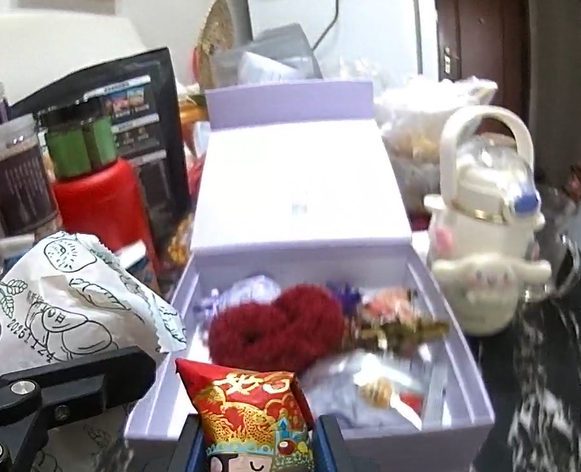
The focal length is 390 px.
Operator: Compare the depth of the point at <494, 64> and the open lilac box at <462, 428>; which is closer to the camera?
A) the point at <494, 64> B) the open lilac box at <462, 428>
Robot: B
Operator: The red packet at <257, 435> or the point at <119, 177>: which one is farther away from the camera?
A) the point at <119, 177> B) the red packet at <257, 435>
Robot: A
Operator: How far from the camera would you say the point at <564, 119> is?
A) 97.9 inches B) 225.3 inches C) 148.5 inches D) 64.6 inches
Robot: A
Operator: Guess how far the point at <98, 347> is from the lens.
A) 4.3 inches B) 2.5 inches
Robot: A
